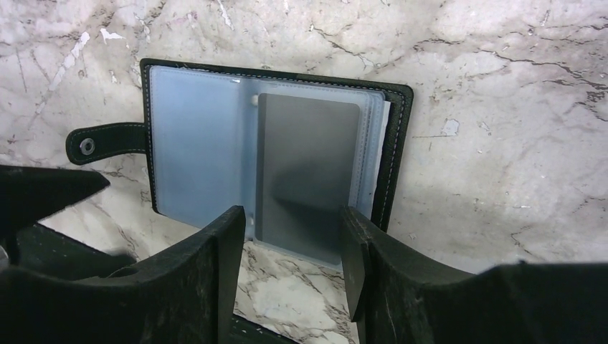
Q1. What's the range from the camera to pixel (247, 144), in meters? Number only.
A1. 0.170

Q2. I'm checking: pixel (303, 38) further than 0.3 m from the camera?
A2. No

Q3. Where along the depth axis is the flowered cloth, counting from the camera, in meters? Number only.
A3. Flowered cloth not found

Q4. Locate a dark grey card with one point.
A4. (308, 165)

